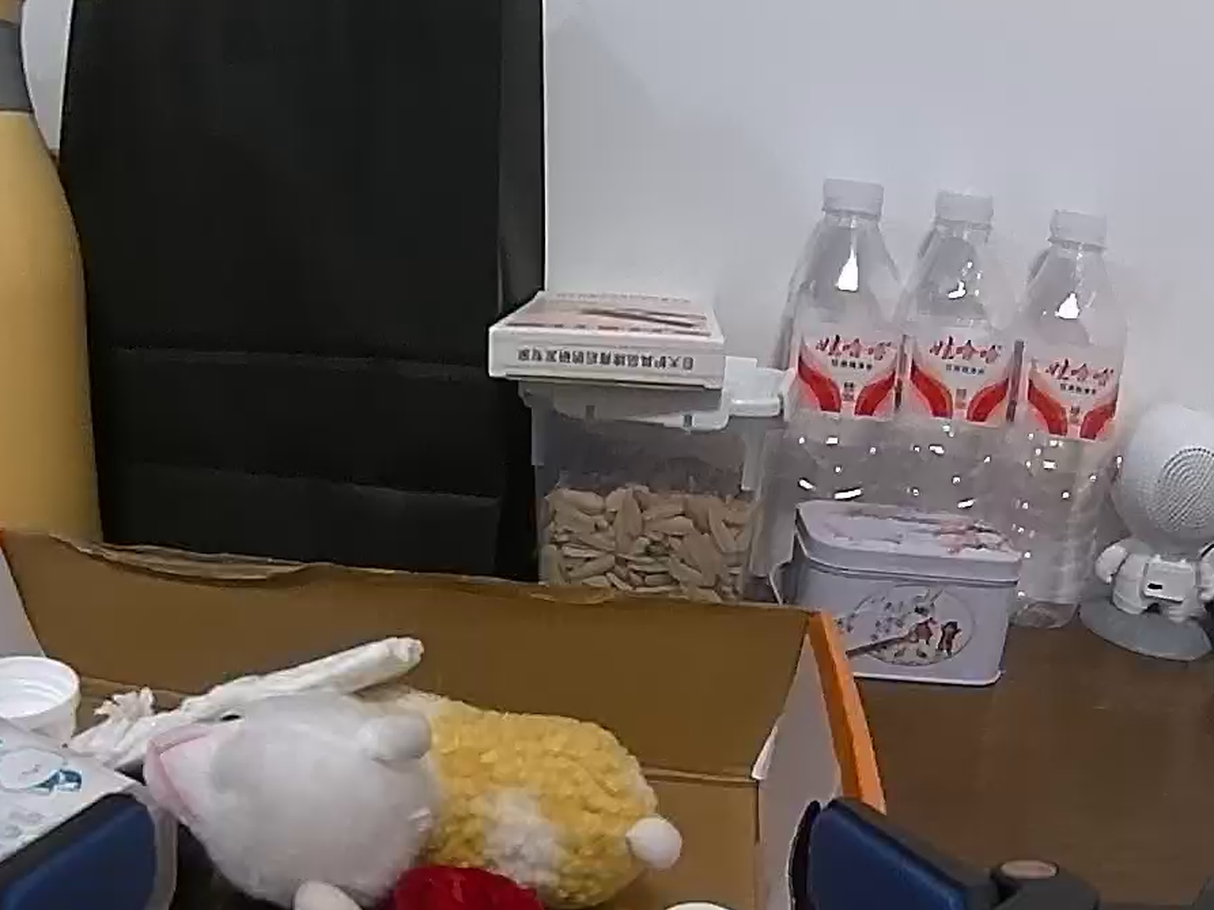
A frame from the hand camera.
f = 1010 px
> Which side edge, left or right, would the white plush toy leave the frame through if it took the longest horizontal path out?
right
> If the white plush toy is struck on the side facing away from the bottle @ column 1069, row 310, which way does it get knocked from the camera's view, left or right?
right
> Imagine walking toward the camera from a point far beyond both objects along its line of sight. Which would you reach second, the white plush toy or the bottle @ column 1069, row 310?
the white plush toy
> With y measured upward from the image's bottom edge, is the y of the white plush toy less than the y of the bottle @ column 1069, row 310?
yes
> Would it be a mistake to say the white plush toy is farther from the camera than the bottle @ column 1069, row 310?
yes
